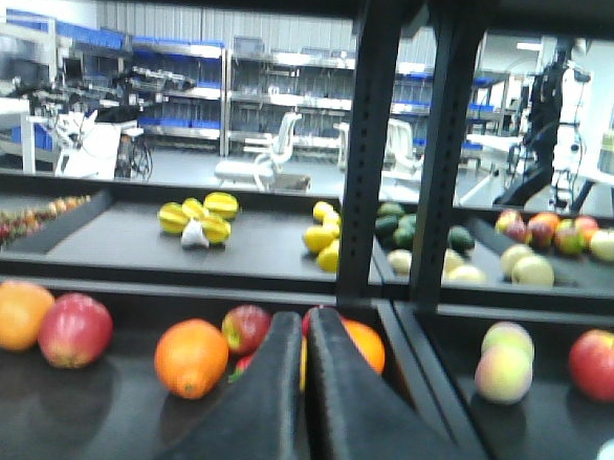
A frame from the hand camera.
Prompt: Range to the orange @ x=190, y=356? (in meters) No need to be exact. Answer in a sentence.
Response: The distance between the lens and the orange @ x=190, y=356 is 0.66 meters.

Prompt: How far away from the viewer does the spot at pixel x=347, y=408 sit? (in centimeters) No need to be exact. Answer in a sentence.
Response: In camera coordinates, the spot at pixel x=347, y=408 has a depth of 8 centimeters.

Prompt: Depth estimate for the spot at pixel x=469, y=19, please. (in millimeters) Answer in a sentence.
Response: Seen from the camera, the spot at pixel x=469, y=19 lies at a depth of 714 millimeters.

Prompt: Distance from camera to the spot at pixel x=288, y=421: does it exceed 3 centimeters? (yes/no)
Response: Yes

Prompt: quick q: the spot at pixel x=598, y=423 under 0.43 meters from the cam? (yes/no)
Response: No

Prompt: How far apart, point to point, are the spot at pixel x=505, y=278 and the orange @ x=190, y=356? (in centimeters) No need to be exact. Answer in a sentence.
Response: In the real scene, the spot at pixel x=505, y=278 and the orange @ x=190, y=356 are separated by 82 centimeters, point to point.

